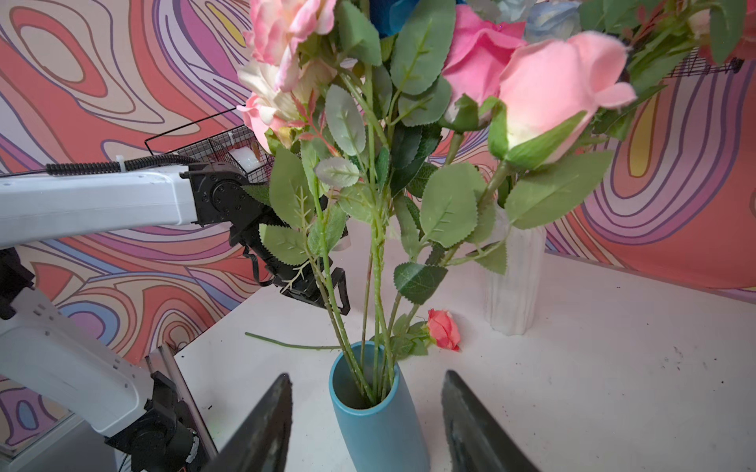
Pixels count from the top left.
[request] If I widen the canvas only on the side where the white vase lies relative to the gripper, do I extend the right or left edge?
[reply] Right.
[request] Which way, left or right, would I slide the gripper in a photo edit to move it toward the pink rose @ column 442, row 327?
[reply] Right.
